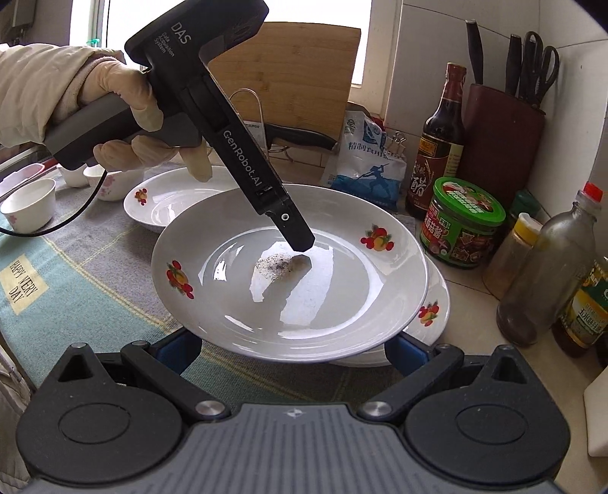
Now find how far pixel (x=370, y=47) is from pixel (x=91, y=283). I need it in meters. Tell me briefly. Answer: Measured in 3D, the distance from pixel (x=91, y=283) to pixel (x=370, y=47) is 0.63 m.
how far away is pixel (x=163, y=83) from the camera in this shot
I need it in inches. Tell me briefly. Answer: Relative to the camera, pixel (x=163, y=83) sits at a depth of 5 in.
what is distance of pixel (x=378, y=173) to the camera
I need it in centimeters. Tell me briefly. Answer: From the viewpoint of this photo, pixel (x=378, y=173) is 40 cm away.
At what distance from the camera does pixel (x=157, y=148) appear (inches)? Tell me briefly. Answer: Pixel (x=157, y=148) has a depth from the camera of 7 in.
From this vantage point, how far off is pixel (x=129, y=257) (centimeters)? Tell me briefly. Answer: Pixel (x=129, y=257) appears at a camera distance of 27 cm.
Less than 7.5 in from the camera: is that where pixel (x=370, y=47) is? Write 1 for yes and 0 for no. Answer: 0
